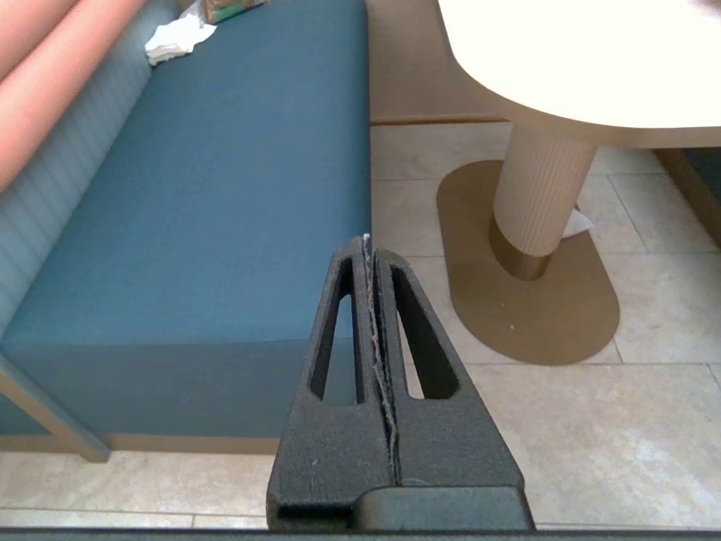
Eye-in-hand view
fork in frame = No
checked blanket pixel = Not found
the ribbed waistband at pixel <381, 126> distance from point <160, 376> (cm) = Not visible
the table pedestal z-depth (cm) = 106
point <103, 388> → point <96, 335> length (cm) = 13
